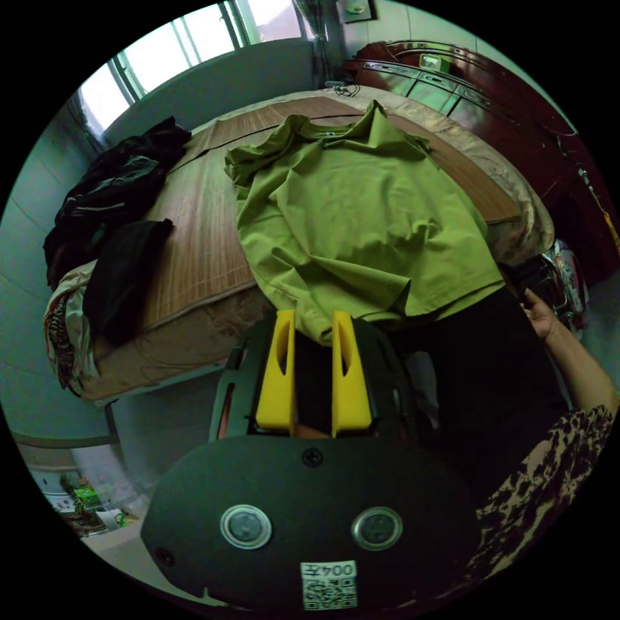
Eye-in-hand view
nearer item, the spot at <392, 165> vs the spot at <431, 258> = The spot at <431, 258>
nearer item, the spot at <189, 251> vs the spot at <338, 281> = The spot at <338, 281>
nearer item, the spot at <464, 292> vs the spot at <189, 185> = The spot at <464, 292>
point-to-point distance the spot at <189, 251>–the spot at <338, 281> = 16 inches
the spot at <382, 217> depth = 14 inches
